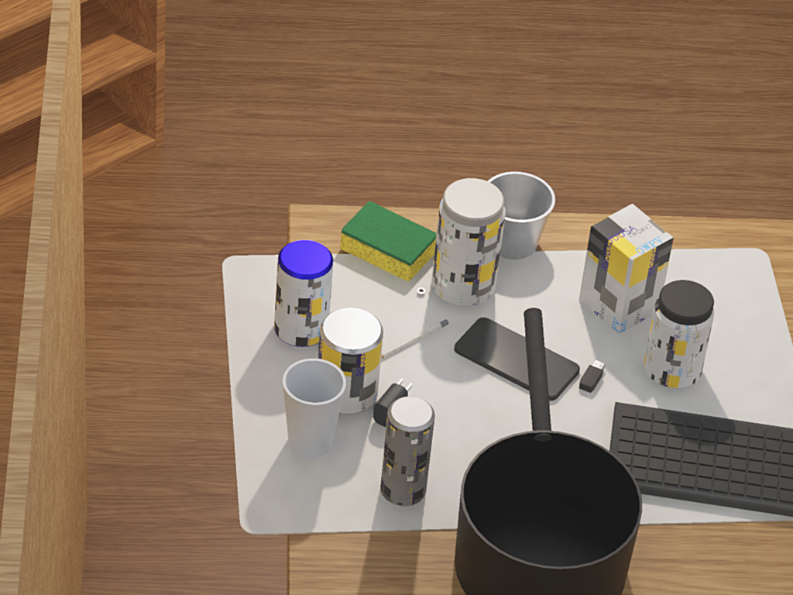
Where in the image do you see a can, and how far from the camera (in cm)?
(407, 451), 306.0 cm

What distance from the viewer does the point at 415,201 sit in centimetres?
438.8

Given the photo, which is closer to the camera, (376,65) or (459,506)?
(459,506)

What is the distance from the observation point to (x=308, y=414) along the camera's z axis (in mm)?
3107

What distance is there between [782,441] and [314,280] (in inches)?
22.83

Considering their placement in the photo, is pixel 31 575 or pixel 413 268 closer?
pixel 31 575

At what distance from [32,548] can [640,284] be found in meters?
0.963

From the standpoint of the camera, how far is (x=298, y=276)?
3213 millimetres

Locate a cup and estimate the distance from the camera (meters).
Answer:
(312, 405), 3.094 meters

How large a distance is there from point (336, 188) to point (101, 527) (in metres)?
0.795

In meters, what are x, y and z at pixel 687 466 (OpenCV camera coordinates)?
(0.337, 0.196, 3.182)

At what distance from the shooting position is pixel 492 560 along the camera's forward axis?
9.712ft

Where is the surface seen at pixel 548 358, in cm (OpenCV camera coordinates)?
(18.3, 7.3, 330.3)

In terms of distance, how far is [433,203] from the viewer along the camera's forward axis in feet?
14.393

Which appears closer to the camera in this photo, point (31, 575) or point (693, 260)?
point (31, 575)

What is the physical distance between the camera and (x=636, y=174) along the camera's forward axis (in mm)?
4469

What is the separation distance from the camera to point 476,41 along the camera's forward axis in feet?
15.362

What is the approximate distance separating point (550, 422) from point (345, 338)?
0.261 metres

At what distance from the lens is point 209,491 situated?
12.877ft
